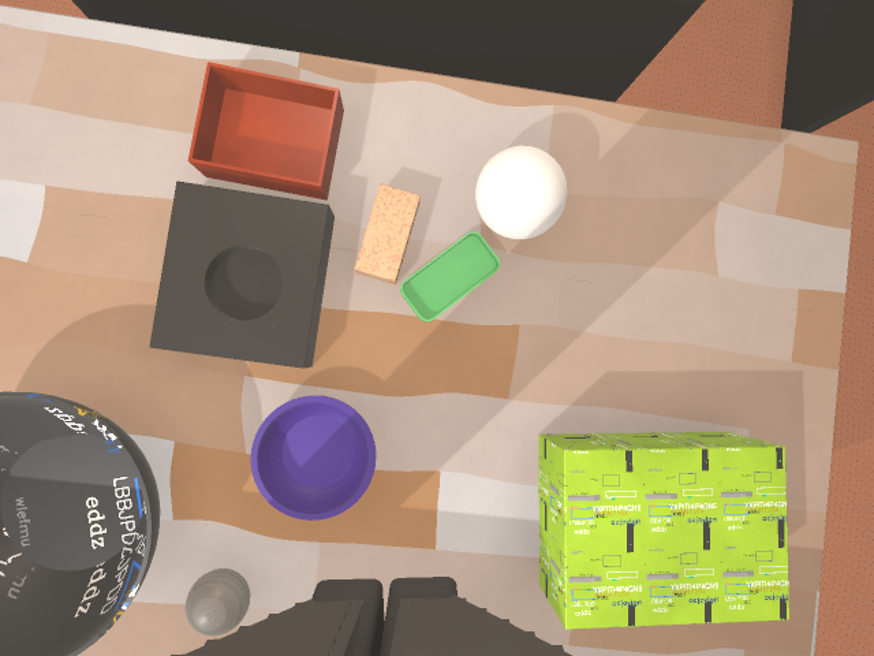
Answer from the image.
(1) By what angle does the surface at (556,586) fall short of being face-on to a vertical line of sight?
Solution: 90 deg.
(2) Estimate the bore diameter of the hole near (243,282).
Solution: 53 millimeters.
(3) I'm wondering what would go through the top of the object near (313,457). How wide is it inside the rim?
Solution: 80 millimeters.
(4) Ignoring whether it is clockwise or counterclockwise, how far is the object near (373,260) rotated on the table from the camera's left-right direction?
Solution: 74 deg.
